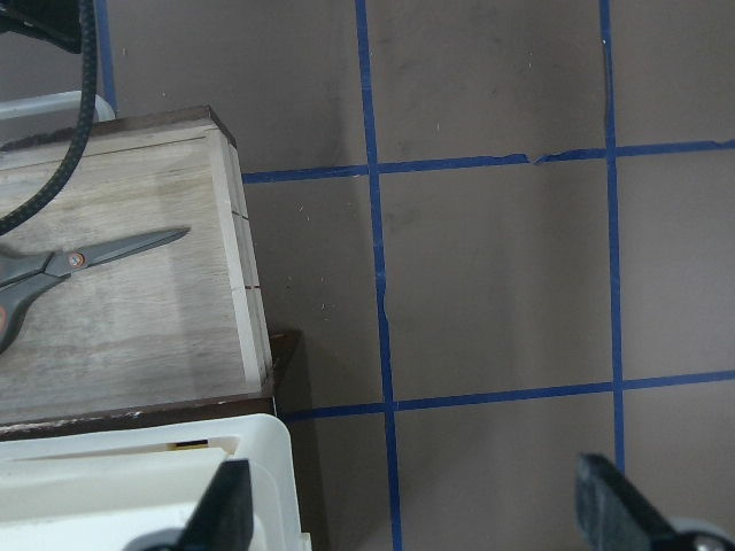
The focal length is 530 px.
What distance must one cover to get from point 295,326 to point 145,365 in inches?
6.42

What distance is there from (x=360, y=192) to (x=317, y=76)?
4.60 inches

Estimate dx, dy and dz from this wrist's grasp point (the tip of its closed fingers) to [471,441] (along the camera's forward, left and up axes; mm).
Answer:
(389, -93, -111)

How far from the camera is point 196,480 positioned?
0.247m

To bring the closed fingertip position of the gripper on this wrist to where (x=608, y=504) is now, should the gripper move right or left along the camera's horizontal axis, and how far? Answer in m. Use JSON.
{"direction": "right", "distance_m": 0.044}

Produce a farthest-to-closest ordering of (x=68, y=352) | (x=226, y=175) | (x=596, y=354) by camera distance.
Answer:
(x=596, y=354)
(x=68, y=352)
(x=226, y=175)

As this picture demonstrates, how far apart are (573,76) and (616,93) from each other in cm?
4.6

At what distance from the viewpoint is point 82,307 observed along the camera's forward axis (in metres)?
0.396

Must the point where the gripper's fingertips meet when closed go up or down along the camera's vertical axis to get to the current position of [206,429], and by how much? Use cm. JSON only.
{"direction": "down", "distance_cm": 2.9}

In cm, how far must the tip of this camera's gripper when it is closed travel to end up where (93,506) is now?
16.0

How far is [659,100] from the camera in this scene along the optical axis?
0.529 m

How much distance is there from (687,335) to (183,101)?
0.557 meters

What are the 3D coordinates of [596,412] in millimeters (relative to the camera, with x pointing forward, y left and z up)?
(554, -237, -141)

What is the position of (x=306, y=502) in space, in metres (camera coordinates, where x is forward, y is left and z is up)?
(0.545, 0.064, -0.230)

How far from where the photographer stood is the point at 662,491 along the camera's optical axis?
56.6 cm

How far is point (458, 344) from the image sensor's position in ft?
1.772

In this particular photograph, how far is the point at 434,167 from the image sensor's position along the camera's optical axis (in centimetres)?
52.3

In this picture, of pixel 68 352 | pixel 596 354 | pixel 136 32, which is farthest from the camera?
pixel 596 354

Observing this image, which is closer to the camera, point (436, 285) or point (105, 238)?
point (105, 238)

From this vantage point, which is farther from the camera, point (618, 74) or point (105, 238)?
point (618, 74)

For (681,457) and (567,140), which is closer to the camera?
(567,140)

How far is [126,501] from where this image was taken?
0.781ft

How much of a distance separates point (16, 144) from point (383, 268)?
0.315 metres

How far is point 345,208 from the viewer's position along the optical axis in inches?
20.56

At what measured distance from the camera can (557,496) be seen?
0.560 meters

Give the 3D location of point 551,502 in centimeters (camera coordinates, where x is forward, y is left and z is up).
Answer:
(56.0, -19.2, -23.7)
